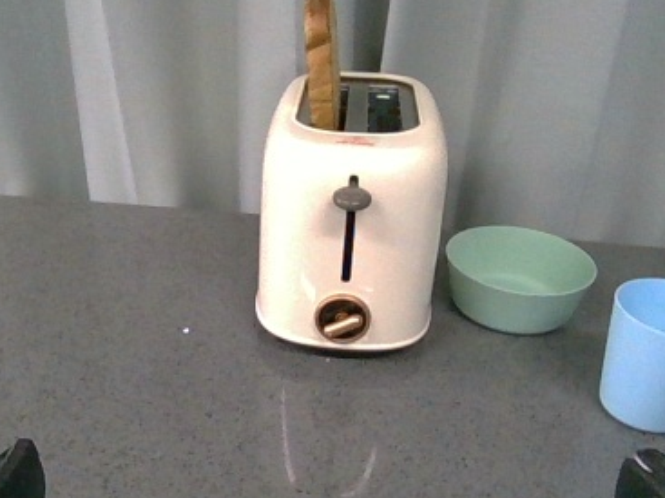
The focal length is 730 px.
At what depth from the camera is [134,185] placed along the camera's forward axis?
0.762 m

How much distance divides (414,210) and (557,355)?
182 millimetres

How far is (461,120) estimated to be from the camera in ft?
2.411

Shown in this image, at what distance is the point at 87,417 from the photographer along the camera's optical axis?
1.528ft

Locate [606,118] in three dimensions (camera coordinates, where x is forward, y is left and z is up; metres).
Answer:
(0.708, -0.251, 0.119)

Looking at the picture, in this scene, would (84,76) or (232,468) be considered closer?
(232,468)

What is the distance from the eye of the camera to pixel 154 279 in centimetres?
64.5

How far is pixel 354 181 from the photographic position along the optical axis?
469 millimetres

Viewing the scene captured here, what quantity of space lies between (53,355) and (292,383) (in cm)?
18.4

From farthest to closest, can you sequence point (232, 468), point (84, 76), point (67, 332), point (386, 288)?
point (84, 76) > point (67, 332) > point (386, 288) > point (232, 468)

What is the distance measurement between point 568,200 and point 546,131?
7.5 cm

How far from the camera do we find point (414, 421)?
486 mm

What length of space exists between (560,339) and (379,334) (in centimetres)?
16.4

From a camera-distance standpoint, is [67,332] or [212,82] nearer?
[67,332]

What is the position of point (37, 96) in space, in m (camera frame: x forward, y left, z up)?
(0.755, 0.313, 0.161)

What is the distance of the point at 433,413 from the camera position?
0.494m

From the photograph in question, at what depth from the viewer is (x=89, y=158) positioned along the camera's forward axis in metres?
0.768

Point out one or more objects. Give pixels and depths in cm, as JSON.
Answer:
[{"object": "brown slice", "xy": [319, 53], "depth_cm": 52.2}]
